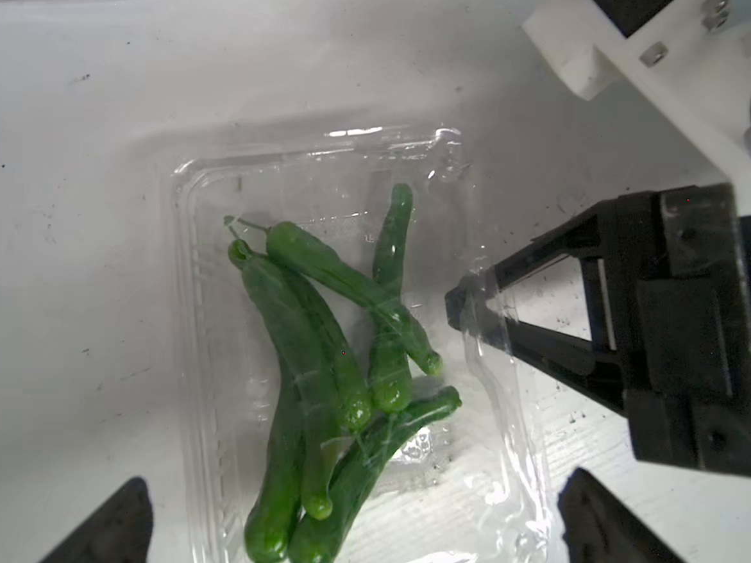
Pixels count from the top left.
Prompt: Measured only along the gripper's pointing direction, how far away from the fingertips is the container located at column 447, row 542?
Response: 6.9 cm

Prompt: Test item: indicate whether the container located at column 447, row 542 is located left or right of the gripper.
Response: right

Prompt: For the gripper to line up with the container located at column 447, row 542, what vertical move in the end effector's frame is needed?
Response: down: 13.0 cm

